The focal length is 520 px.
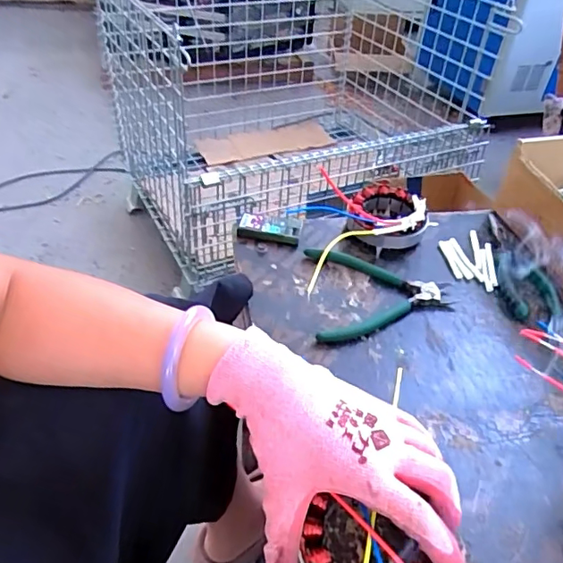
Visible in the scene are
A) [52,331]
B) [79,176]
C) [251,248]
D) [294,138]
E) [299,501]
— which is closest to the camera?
[299,501]

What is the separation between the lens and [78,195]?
5.291 feet

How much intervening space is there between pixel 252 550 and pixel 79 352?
466mm

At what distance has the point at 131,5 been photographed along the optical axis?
3.993ft

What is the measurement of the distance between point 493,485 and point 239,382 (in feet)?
0.690

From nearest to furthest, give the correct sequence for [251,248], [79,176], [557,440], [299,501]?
[299,501], [557,440], [251,248], [79,176]

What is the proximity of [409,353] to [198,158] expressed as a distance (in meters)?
1.259

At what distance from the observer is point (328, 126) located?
6.029 feet

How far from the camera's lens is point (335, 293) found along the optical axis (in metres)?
0.506

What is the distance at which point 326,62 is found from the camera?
1.894m

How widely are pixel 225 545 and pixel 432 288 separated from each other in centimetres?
44.1

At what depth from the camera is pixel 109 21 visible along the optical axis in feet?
4.238

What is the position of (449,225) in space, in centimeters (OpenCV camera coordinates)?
(19.2, -6.4, 59.6)

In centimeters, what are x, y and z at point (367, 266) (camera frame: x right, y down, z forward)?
(8.8, -1.5, 52.9)

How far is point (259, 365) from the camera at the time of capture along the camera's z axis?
12.23 inches

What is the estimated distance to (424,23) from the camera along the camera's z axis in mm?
1442

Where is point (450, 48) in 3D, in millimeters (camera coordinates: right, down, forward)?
(427, -587, 1315)

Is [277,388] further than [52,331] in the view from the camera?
No

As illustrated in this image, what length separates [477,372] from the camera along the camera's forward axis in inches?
17.77

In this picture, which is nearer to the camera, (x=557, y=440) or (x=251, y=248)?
(x=557, y=440)

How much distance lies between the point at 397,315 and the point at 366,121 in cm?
146.4

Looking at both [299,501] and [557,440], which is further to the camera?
[557,440]

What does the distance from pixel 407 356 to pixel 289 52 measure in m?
1.708
